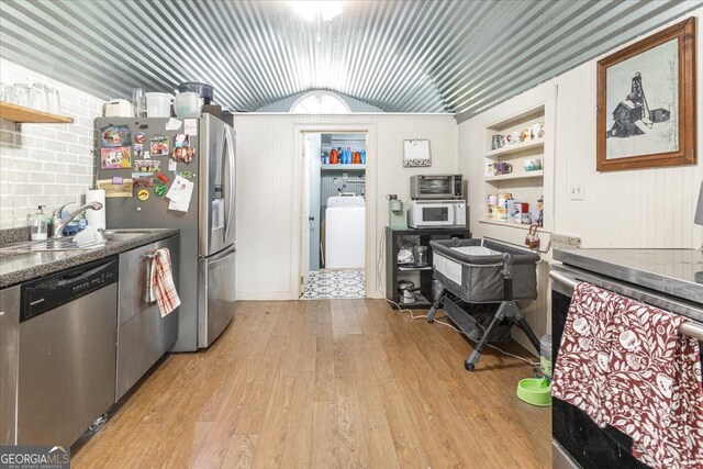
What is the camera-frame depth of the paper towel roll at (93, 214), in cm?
236.5
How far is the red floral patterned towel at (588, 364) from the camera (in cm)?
95.3
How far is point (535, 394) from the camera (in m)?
2.035
